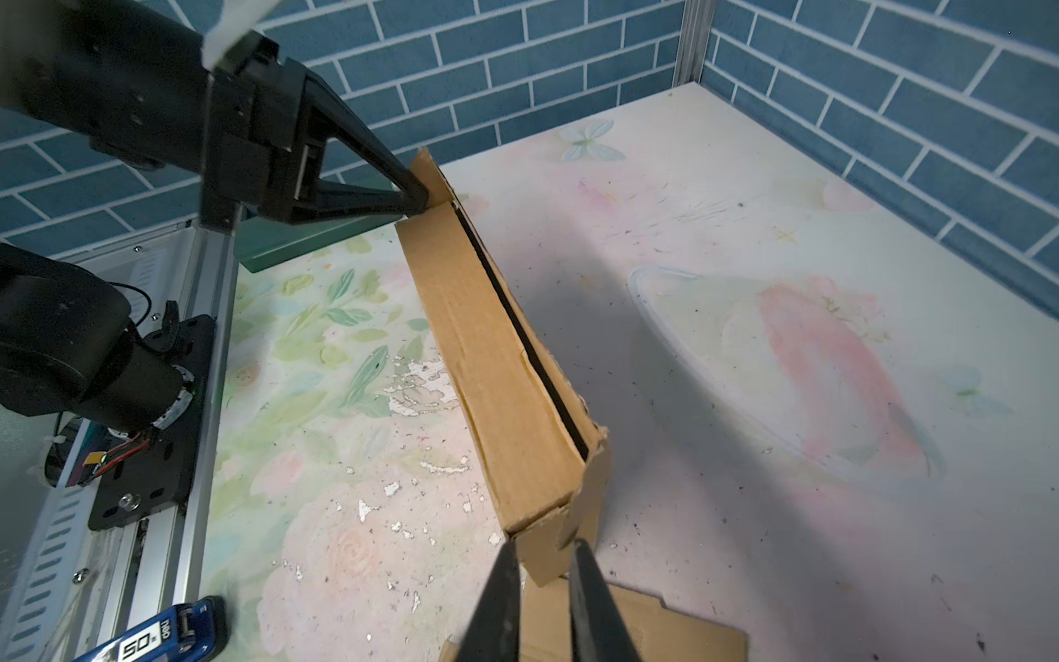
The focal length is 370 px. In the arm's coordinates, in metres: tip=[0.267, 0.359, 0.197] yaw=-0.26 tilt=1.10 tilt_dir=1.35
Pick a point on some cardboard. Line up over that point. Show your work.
Cardboard: at (538, 437)
Where the gripper would land: (560, 608)
Offset right in the image: about -0.001 m
Offset up in the image: about 0.043 m
Image right, in the arm's axes = (cos(yaw), sin(yaw)) = (cos(-0.26), sin(-0.26)) = (0.966, -0.257)
Image up, in the arm's axes = (-sin(yaw), cos(yaw)) = (0.257, 0.966)
Move = offset right * image right + offset up * image up = -0.001 * (0.966, -0.257) + 0.043 * (0.257, 0.966) = (0.010, 0.042) m
Target = tip + move = (0.267, 0.359) + (0.010, 0.042) = (0.277, 0.401) m
Distance to move = sqrt(0.010^2 + 0.042^2) = 0.043 m
Lined up before the move (within 0.02 m)? 0.043 >= 0.02, so no
